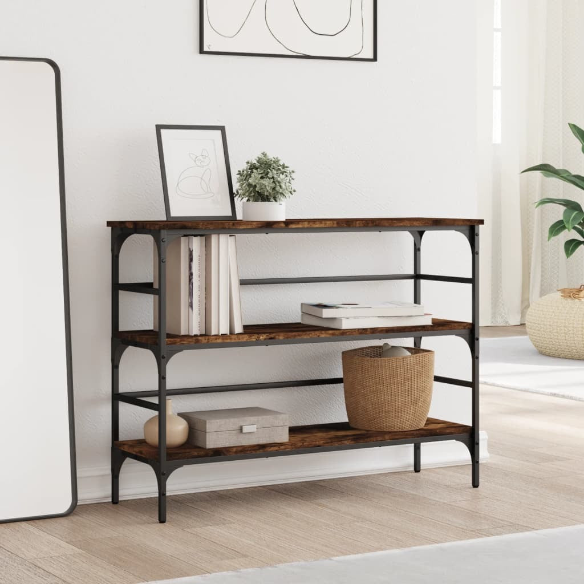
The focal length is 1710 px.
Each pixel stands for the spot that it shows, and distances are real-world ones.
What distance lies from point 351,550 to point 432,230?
1.63m

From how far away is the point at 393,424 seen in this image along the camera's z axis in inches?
199

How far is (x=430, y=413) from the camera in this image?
223 inches

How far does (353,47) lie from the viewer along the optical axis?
17.6 feet

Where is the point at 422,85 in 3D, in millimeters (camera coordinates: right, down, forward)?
(426, -673, 5558)

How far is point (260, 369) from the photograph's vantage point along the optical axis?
17.1ft

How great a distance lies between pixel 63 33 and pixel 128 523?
136cm

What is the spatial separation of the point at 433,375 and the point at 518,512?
666 mm

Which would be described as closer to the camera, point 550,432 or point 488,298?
point 550,432

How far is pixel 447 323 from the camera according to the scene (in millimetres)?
5142

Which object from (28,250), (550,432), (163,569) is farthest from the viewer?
(550,432)

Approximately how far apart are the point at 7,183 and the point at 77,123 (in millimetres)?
353

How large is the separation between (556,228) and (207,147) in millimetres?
5738

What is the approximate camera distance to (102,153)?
484 cm

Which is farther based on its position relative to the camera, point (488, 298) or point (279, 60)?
point (488, 298)

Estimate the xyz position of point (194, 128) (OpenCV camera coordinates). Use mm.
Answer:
(-276, -466, 4851)

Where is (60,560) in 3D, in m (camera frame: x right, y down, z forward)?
(-0.53, 0.61, 3.91)

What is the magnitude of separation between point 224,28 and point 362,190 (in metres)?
0.74

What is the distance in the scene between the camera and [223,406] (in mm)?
5155

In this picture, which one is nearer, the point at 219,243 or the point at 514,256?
the point at 219,243

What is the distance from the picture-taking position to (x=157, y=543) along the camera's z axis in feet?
13.6

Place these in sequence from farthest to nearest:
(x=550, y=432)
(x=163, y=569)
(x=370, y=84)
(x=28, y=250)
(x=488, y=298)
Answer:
(x=488, y=298) → (x=550, y=432) → (x=370, y=84) → (x=28, y=250) → (x=163, y=569)

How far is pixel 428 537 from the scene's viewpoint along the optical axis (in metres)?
4.19
